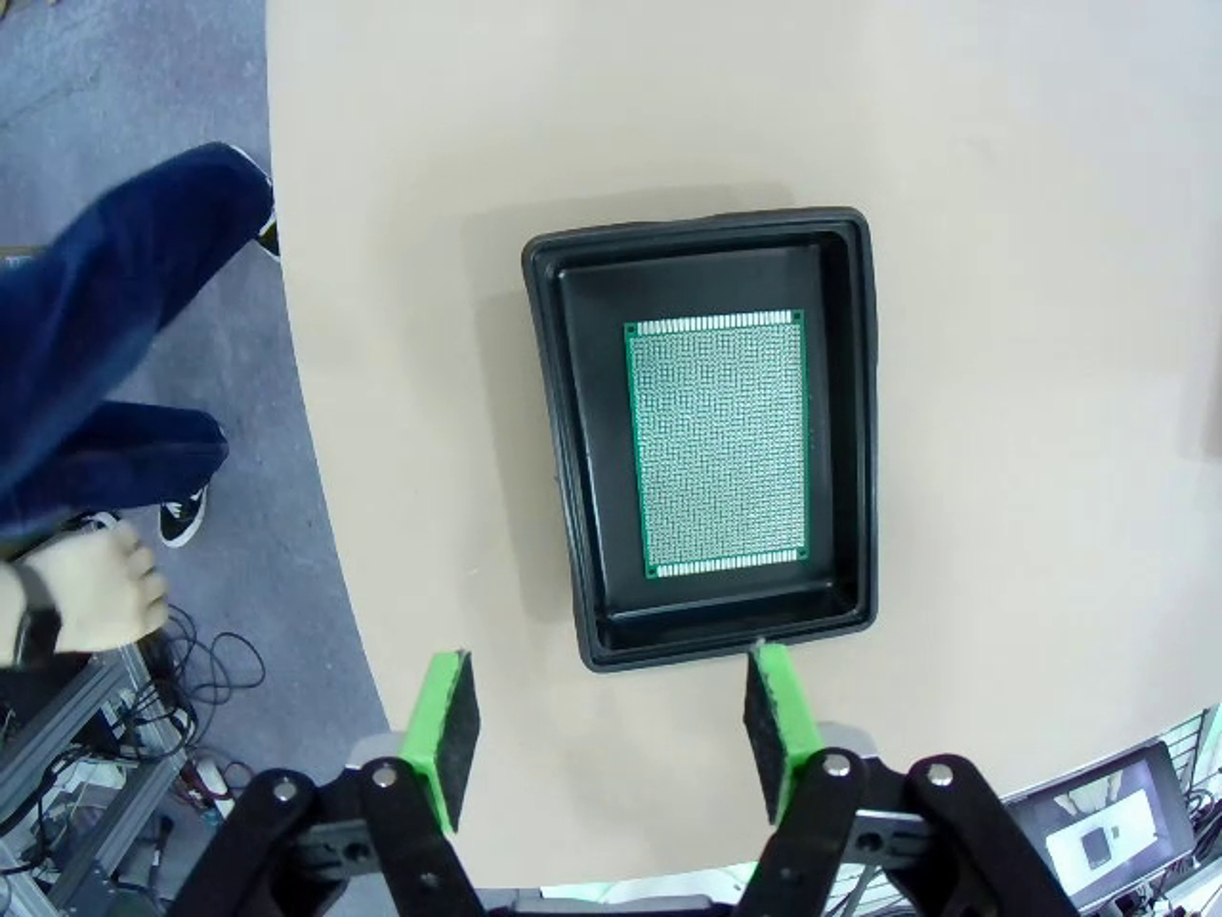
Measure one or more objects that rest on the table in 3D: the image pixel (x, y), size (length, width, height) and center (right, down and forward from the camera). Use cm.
black plastic tray: [583, 285]; [18.8, 13.6, 3.3]; [4.5, -0.6, 29.0] cm

